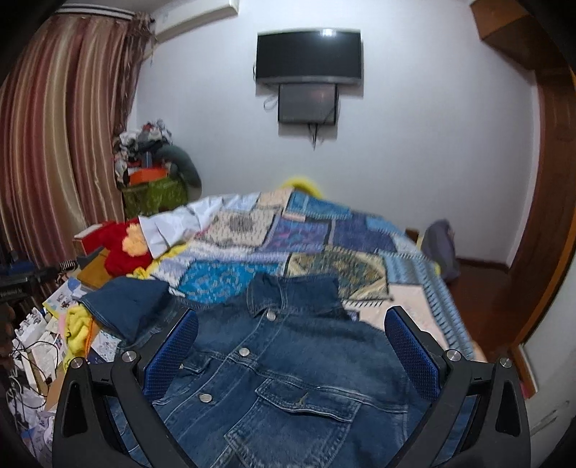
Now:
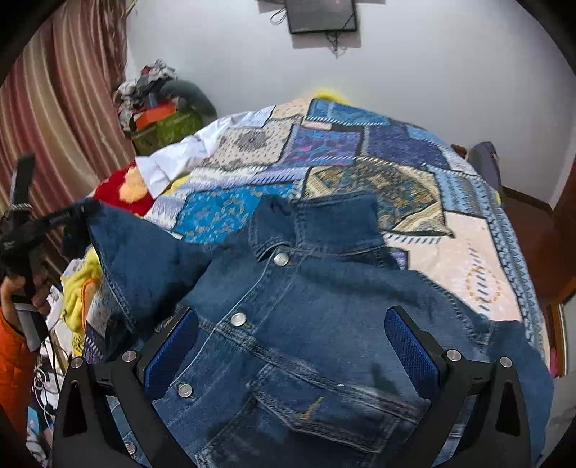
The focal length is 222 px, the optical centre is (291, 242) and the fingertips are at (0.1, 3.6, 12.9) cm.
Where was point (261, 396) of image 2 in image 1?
[266, 396]
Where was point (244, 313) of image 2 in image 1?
[248, 348]
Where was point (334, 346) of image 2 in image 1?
[311, 365]
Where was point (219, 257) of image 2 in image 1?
[219, 312]
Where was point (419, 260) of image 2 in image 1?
[366, 317]
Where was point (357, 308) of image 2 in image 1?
[325, 344]
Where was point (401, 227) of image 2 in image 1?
[355, 296]
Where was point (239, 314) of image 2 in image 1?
[244, 349]
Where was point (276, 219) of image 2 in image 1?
[266, 288]
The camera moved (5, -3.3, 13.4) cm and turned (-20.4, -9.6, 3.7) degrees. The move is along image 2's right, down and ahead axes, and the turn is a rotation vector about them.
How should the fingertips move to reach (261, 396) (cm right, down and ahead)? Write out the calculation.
Match in image 1: (266, 396)
Lens distortion: significant, but it mostly cancels in the depth
Without the rotation = (266, 396) rotated by (20.4, 9.6, -3.7) degrees = (311, 299)
Disparity in y = 299 − 396 = -97 px
Pixels from centre = 299 − 242 = 57 px
Depth = (focal length × move down − pixels from centre × move ahead) / disparity = (222 × (-3.3) − 57 × 13.4) / (-97) = (-732.6 − 763.8) / (-97) = -1496.4 / (-97) = 15.4 cm
Right of the camera ≈ -2.5 cm
Down from the camera ≈ 13.1 cm
From the fingertips = (right, down, depth) − fingertips = (-2.5, 13.1, 15.4) − (0.1, 3.6, 12.9) = (-2.6, 9.5, 2.5) cm
Is that point where the fingertips would close? no
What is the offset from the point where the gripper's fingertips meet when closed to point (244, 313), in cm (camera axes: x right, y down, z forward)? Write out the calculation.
Match in image 1: (248, 348)
Lens distortion: too large to triangulate
Depth ≈ 24.3 cm
Right of the camera ≈ -5.3 cm
Down from the camera ≈ 8.1 cm
From the fingertips = (right, down, depth) − fingertips = (-5.3, 8.1, 24.3) − (0.1, 3.6, 12.9) = (-5.4, 4.5, 11.4) cm
Is that point where the fingertips would close? no
